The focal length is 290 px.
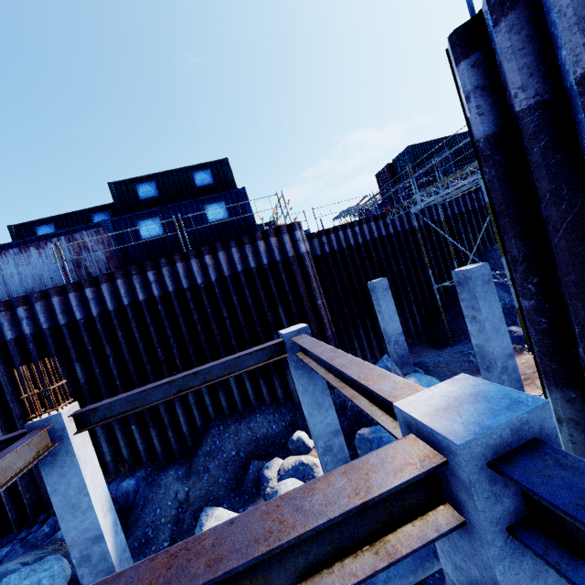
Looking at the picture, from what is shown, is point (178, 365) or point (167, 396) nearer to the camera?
point (167, 396)

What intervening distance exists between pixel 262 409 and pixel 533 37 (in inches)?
429

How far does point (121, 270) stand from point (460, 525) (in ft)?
36.2

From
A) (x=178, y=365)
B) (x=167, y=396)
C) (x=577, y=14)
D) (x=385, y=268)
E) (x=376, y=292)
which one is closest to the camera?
(x=577, y=14)

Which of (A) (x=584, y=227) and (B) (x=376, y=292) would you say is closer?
(A) (x=584, y=227)

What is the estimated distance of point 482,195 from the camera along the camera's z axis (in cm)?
1806

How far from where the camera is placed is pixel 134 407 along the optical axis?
5.95 metres

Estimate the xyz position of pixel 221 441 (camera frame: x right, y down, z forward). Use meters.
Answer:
(-2.39, 5.02, 9.88)

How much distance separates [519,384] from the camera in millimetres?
7602

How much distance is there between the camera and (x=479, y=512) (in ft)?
4.83

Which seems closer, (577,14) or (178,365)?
(577,14)

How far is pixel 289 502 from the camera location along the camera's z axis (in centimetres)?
164

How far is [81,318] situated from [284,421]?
7.73 metres

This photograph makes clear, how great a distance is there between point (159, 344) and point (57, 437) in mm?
4851

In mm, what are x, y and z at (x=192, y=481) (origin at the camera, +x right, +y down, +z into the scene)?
(-2999, 5657, 8766)

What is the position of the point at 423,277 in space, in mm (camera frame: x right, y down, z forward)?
(7651, -880, 17062)

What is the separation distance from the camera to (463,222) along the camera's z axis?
1766cm

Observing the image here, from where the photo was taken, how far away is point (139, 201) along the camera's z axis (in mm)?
14750

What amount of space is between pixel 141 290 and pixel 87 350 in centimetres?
259

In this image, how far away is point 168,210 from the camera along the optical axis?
12.7 m

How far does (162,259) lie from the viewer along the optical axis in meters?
10.2

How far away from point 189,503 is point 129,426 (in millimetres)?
3458

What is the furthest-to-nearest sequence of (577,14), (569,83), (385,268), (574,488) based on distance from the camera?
(385,268) → (569,83) → (577,14) → (574,488)
